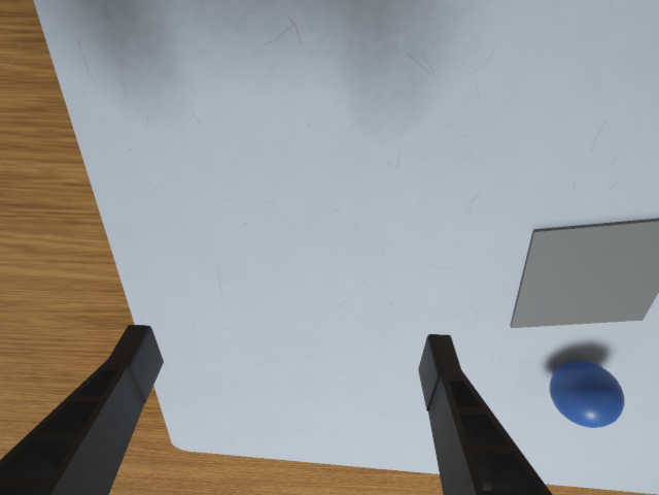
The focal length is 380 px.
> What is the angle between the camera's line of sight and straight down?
39°.
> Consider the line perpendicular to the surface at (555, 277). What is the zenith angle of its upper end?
0°.
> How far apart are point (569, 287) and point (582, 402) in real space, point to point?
8 cm.
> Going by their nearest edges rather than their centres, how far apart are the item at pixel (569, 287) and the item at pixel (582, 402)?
3 cm.
